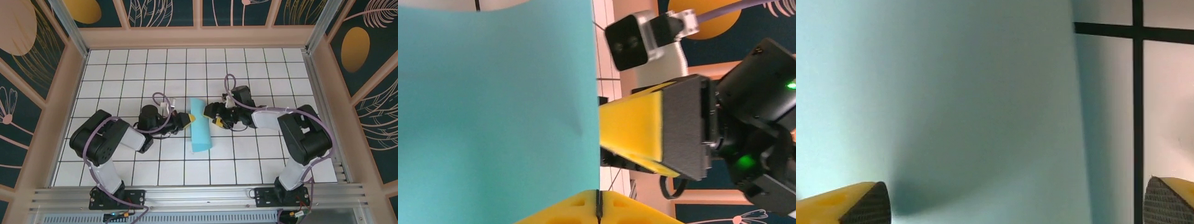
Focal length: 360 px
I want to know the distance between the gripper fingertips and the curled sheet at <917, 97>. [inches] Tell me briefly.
Estimated at 1.4 inches.
